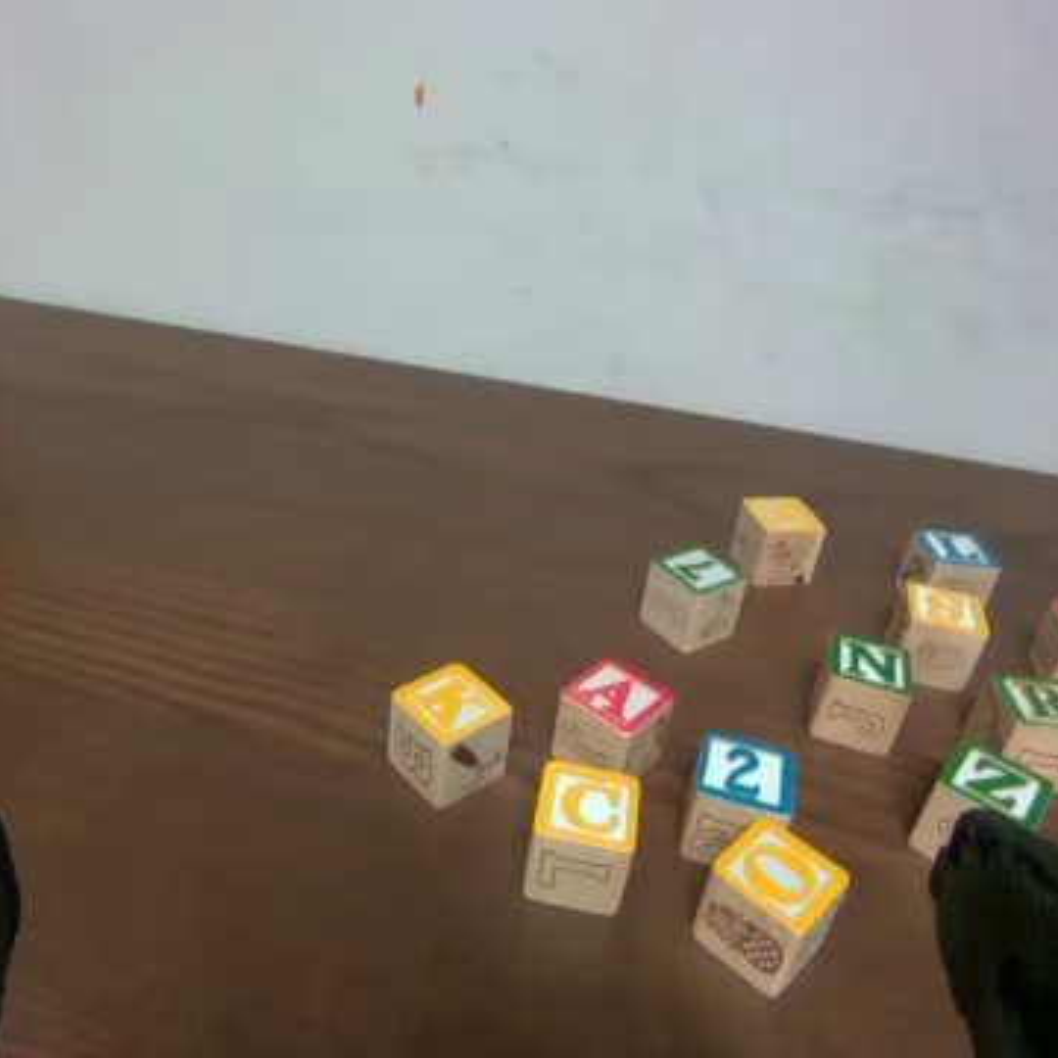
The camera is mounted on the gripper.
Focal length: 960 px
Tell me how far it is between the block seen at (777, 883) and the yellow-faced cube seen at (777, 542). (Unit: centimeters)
That's roughly 20.0 centimeters.
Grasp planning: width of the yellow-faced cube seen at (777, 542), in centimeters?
Probably around 4.1 centimeters.
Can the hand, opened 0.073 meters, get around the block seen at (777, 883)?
Yes
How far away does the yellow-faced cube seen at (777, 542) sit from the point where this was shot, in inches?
It's 17.1 inches away.
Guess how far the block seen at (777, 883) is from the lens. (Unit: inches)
About 10.4 inches from the camera.
